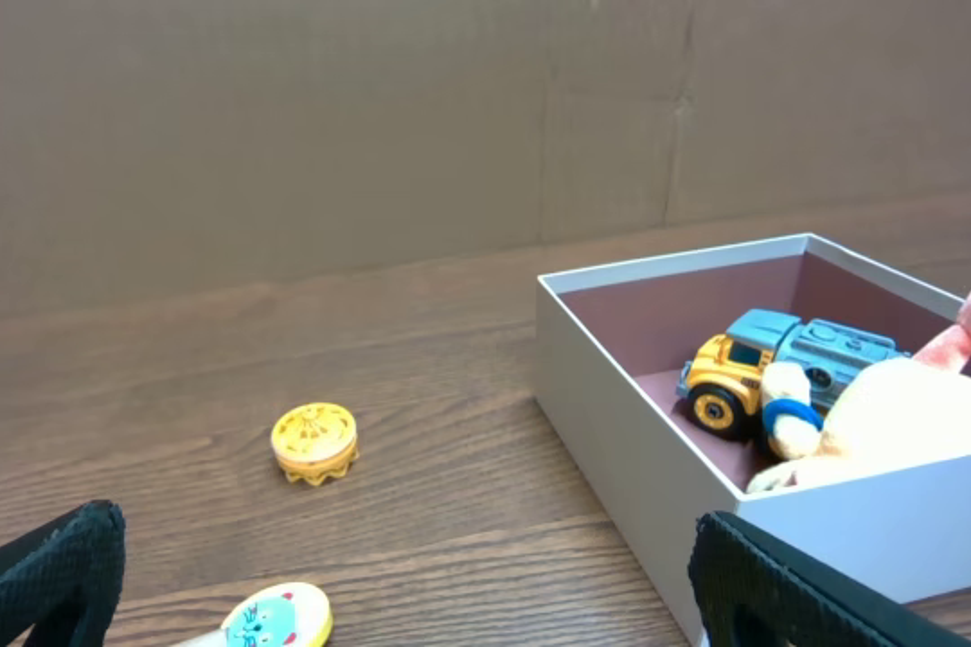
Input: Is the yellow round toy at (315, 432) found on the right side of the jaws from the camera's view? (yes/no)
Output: No
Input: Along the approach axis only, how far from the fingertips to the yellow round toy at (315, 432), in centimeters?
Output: 21.4 cm
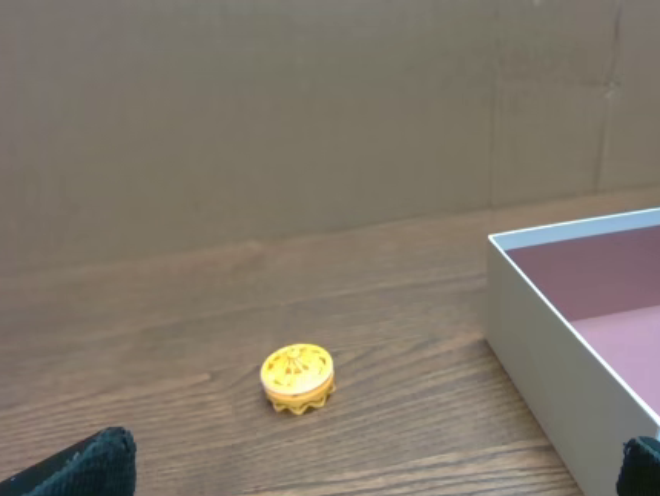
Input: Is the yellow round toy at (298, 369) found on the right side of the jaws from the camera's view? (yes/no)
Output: No
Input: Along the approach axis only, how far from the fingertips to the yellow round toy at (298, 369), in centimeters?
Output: 21.4 cm
